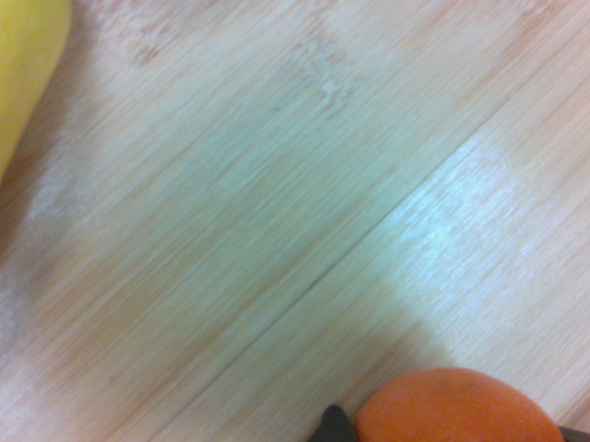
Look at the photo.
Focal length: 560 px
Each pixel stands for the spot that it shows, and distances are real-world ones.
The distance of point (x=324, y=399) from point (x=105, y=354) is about 2.0 in.
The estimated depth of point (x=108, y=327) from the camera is 4.7 in.
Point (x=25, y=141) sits 4.5 in from the camera.
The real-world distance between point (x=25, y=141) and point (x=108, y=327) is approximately 1.7 in.
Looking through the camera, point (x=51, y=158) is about 4.6 in away.
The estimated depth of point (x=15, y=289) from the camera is 4.6 in.
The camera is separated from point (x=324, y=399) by 5.1 in.
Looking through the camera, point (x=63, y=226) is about 4.6 in away.
